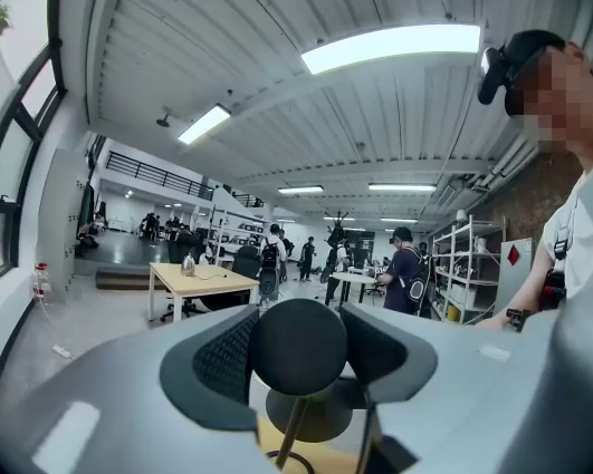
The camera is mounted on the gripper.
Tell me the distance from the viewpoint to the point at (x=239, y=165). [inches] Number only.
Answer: 137.7
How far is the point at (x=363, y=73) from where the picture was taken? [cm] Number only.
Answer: 96.7
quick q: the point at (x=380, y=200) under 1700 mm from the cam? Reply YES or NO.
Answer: NO
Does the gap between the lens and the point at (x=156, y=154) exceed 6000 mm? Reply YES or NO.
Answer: NO
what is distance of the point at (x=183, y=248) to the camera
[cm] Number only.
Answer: 209.2
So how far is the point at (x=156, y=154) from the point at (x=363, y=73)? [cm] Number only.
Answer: 380.5
